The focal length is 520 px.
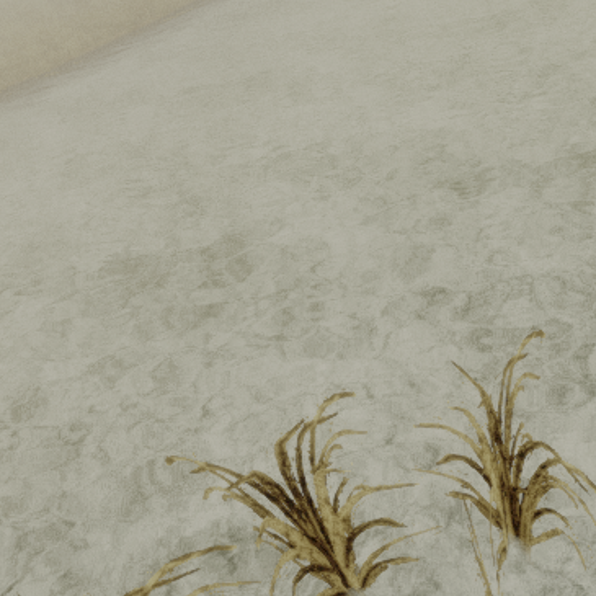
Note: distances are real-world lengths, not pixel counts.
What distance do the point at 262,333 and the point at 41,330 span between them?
2.55 m

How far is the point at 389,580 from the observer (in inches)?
118

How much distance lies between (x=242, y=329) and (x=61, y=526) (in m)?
2.01

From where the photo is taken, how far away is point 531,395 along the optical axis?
11.5 feet

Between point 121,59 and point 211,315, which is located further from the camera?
point 121,59

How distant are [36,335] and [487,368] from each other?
4582mm

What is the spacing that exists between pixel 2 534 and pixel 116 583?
1.14m

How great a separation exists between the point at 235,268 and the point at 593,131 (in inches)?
170

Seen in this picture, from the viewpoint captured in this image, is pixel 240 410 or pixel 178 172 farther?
pixel 178 172

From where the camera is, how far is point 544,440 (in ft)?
10.7

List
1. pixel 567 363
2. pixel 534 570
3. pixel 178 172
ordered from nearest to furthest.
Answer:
pixel 534 570 → pixel 567 363 → pixel 178 172

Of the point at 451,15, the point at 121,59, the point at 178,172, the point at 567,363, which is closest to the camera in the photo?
the point at 567,363

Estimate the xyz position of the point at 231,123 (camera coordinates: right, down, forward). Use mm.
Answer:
(-1015, -2801, 8559)

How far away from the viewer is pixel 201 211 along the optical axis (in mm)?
6773

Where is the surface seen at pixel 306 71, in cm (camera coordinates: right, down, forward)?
(19, -407, 938)

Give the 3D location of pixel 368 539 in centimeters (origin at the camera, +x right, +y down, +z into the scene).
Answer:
(45, 148, 320)

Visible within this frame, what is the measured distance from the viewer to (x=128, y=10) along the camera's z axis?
47.0ft

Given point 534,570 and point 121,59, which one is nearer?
point 534,570

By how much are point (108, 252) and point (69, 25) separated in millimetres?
12048

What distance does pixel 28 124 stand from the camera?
36.5 ft

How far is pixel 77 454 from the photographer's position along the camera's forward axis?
14.7 ft

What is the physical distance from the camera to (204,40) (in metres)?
12.4

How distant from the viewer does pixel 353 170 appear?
645 cm
